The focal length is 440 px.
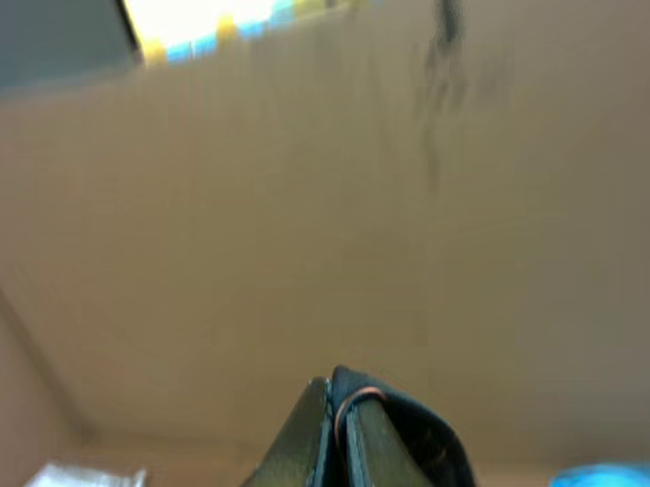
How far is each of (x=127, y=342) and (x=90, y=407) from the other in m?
0.29

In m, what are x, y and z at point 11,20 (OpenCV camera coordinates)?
(-1.134, -0.807, 1.604)

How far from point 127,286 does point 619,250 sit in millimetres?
777

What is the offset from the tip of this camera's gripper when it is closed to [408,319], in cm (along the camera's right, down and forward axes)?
(12.5, 8.2, 57.4)

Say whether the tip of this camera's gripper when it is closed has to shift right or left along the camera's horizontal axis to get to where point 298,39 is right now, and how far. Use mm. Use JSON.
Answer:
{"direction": "left", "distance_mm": 34}

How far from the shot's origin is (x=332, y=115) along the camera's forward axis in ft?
1.83

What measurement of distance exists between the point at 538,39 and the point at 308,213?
35.2 cm

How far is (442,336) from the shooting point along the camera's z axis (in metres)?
0.67

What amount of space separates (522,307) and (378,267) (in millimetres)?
209

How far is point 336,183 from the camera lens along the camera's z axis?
1.964ft

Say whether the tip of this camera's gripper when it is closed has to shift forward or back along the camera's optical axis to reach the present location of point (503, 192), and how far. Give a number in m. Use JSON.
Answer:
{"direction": "forward", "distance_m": 0.449}

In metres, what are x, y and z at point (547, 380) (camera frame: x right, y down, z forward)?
(0.336, 0.207, 0.650)

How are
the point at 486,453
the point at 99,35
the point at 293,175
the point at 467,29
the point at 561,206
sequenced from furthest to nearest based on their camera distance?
the point at 99,35, the point at 486,453, the point at 293,175, the point at 561,206, the point at 467,29

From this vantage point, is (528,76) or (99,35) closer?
(528,76)

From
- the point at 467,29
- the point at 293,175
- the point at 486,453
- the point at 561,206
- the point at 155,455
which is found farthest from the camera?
the point at 155,455

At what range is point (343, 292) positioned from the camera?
0.68 metres

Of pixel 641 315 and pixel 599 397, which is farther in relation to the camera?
pixel 599 397

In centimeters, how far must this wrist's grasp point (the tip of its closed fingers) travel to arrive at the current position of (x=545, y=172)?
51.4

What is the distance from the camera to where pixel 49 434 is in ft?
3.46

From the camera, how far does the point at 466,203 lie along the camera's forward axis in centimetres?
56.3

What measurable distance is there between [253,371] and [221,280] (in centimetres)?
19.6

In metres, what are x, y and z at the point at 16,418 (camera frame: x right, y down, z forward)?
(-0.686, 0.391, 0.991)

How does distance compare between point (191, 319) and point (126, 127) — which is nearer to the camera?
point (126, 127)

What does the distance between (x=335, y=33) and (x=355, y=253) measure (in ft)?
0.96

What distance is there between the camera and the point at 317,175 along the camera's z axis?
601mm

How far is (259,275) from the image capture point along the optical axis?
0.71 metres

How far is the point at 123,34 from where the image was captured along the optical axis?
59.52 inches
